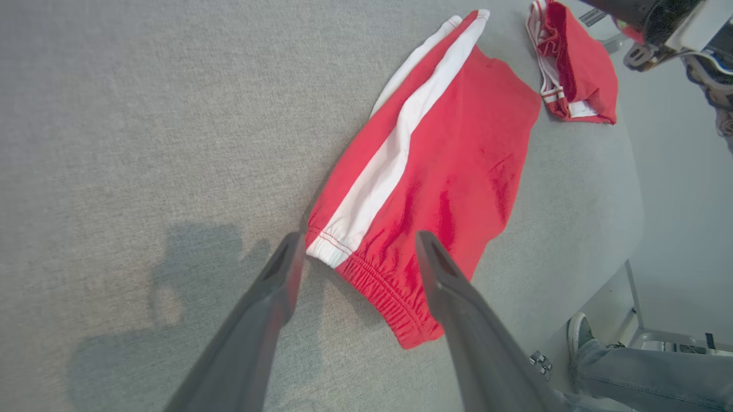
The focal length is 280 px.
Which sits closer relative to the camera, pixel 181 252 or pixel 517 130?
pixel 181 252

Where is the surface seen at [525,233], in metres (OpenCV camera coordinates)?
(0.184, 0.016, 0.324)

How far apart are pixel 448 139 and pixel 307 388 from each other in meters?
0.230

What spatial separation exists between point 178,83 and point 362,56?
5.85 inches

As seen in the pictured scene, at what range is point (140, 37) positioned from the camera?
6.86 inches

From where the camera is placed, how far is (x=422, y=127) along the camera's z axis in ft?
0.772

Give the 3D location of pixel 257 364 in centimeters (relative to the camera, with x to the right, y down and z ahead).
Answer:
(-2.4, 3.2, 6.1)

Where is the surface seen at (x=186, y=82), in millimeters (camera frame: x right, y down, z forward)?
(-119, -91, 182)

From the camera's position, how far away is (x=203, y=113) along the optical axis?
0.184 metres

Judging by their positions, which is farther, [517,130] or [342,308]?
[517,130]

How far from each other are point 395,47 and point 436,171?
132mm

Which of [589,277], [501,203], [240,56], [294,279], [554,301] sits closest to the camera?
[294,279]

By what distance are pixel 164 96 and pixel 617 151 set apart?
2.175ft

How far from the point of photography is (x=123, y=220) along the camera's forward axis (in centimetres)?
15.8

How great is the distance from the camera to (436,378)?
25.7 cm

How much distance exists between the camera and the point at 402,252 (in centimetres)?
19.1

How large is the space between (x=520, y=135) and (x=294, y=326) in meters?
0.294

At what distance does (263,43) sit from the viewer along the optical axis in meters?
0.210

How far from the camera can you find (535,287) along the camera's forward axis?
33.5 cm

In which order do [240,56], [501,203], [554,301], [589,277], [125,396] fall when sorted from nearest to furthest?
[125,396]
[240,56]
[501,203]
[554,301]
[589,277]

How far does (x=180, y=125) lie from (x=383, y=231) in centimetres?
14.9

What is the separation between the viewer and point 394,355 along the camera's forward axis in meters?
0.233
